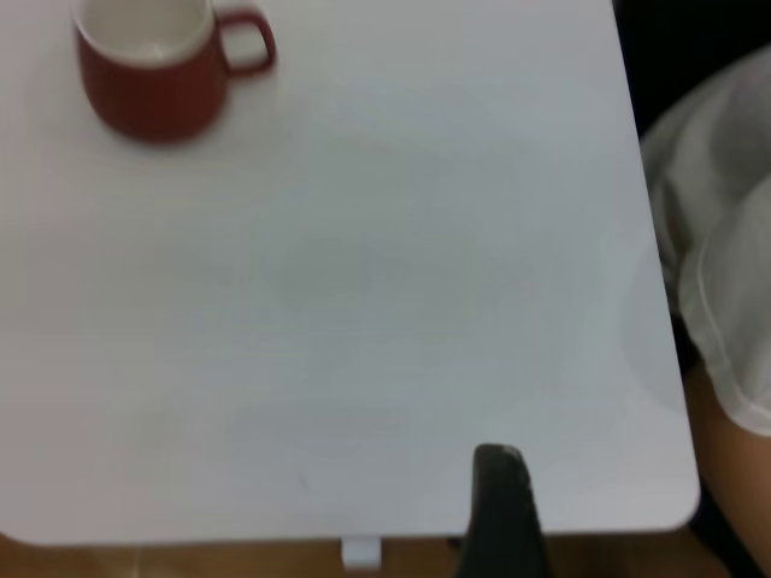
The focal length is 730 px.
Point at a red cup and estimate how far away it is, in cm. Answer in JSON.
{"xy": [157, 71], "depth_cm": 43.7}
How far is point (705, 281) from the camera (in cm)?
44.4
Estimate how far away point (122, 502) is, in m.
0.415
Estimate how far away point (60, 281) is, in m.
0.454
